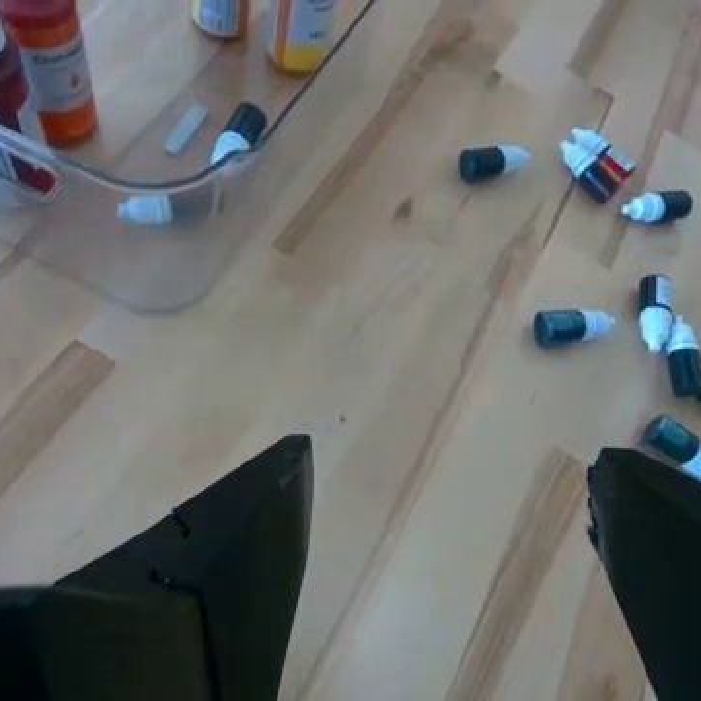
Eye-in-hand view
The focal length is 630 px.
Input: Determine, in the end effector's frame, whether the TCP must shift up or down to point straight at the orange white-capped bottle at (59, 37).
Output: Up.
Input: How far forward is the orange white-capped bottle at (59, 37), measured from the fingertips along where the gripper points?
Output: 7.8 in.
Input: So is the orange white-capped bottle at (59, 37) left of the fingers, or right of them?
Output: Left.
